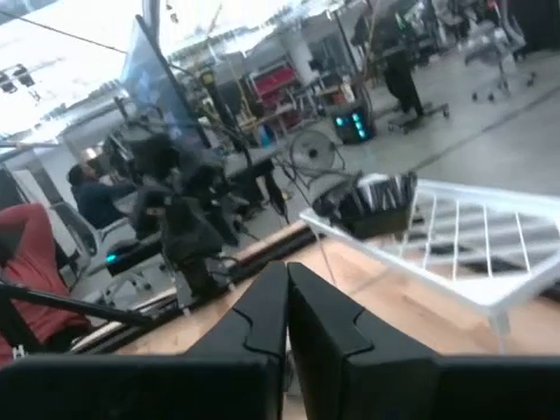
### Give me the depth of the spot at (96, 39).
About 3.81 m from the camera.

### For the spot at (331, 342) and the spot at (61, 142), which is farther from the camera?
The spot at (61, 142) is the more distant one.

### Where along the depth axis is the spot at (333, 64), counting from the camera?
Somewhere near 4.60 m.

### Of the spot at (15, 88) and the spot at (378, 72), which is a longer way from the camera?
That would be the spot at (378, 72).

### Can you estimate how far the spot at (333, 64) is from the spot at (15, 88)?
Around 3.51 m.

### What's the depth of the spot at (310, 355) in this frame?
It's roughly 0.08 m from the lens.

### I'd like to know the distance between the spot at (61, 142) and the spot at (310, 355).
Best guess: 4.57 m.

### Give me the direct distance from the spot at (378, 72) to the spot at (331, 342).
Close to 5.19 m.

